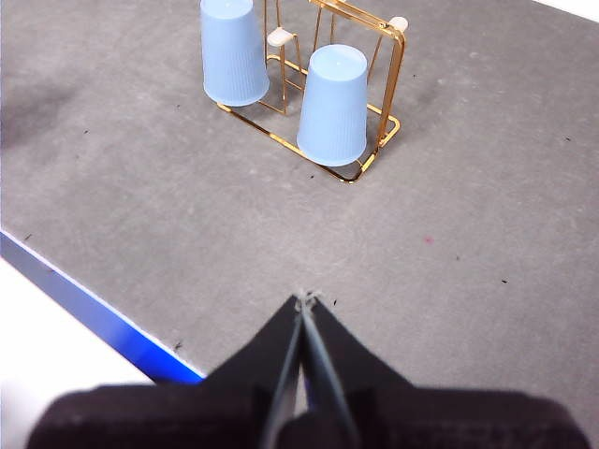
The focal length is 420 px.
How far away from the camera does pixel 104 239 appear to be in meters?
0.467

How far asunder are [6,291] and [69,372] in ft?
0.385

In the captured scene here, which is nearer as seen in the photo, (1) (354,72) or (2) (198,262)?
(1) (354,72)

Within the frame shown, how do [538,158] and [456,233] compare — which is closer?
[456,233]

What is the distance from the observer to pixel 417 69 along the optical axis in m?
0.618

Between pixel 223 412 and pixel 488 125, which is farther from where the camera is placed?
pixel 488 125

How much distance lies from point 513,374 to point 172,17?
67.3 centimetres

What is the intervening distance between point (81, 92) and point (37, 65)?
0.092 m

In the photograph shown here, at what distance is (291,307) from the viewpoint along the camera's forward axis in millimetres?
118

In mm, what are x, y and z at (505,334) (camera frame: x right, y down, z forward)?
(201, 113, 429)

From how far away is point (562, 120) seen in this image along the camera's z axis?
575mm

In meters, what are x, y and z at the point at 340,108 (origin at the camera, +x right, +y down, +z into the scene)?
(0.033, -0.115, 0.419)

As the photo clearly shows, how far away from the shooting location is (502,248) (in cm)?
47.7

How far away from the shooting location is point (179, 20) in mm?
662

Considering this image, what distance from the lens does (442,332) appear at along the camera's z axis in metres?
0.428

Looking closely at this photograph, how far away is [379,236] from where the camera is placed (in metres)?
0.482

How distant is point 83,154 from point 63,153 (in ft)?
0.083

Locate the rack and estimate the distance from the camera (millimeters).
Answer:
(378, 136), 520 millimeters
